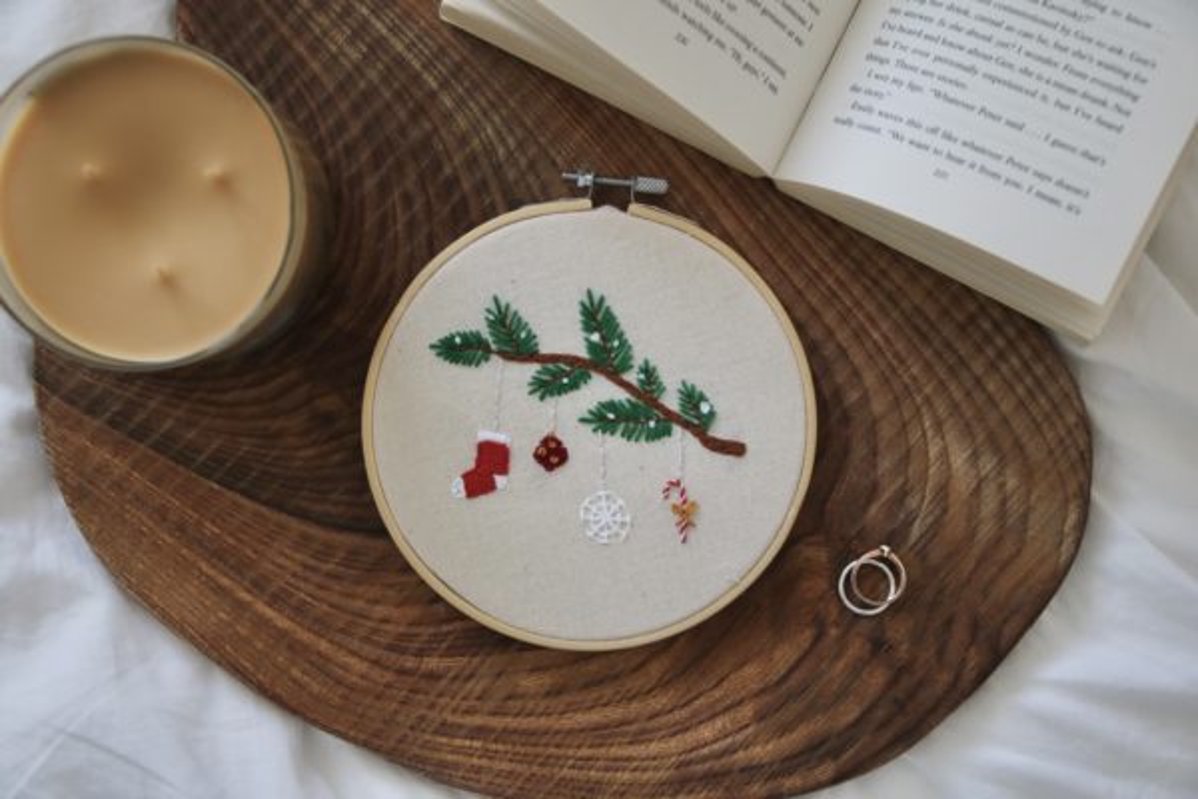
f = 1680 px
### Before I do anything, I need to know how wide the embroidery hoop near (653, 482) is. Report lengths in centimeters. Return JSON.
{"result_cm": 15.3}

### Is the beige embroidery fabric more than 30 cm wide, edge to edge? Return JSON.
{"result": false}

